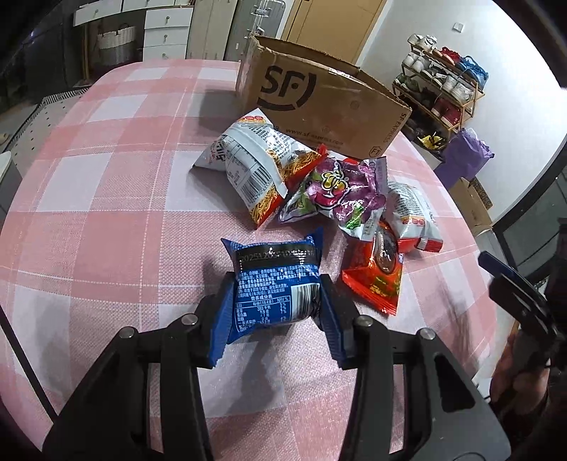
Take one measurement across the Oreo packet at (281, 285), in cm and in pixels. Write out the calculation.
True span ≈ 4.1 cm
Edges: (237, 288), (319, 283)
Span in the image = √((319 − 237)² + (288 − 283)²) = 82 px
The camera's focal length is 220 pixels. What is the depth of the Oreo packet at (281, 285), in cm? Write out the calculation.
Depth = focal length × true span ÷ span in the image = 220 × 4.1 ÷ 82 = 11.0 cm
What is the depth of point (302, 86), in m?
0.193
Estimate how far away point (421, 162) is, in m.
0.422
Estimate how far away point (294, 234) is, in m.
0.191
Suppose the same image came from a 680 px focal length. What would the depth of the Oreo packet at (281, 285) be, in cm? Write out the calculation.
Depth = focal length × true span ÷ span in the image = 680 × 4.1 ÷ 82 = 34.0 cm
